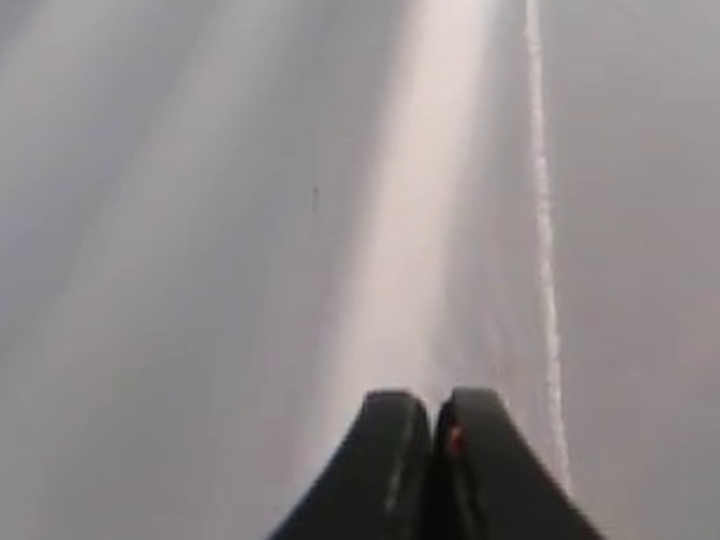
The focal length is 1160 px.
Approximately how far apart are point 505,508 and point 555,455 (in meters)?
0.607

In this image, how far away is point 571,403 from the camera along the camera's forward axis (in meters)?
0.678

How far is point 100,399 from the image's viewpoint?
0.711 meters

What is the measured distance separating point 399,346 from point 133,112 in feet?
0.683

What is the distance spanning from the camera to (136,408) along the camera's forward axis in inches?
27.85

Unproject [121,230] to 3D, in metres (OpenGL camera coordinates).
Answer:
(-0.141, 0.024, -0.699)

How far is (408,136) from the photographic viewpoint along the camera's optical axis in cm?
66.6

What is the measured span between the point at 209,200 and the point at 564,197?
20.7 centimetres

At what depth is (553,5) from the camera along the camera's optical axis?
0.650 meters

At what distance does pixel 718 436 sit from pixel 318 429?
23.0cm

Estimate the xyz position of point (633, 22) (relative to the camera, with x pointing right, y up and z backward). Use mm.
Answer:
(154, 139, -645)

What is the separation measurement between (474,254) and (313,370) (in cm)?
11.6

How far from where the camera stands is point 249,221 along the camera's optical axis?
68.4 centimetres

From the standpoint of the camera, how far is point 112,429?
28.01 inches

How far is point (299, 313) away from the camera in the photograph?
2.245 feet

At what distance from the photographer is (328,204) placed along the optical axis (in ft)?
2.213

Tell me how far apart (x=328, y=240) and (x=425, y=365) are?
0.093 meters

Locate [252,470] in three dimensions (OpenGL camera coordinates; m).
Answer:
(-0.063, -0.117, -0.697)
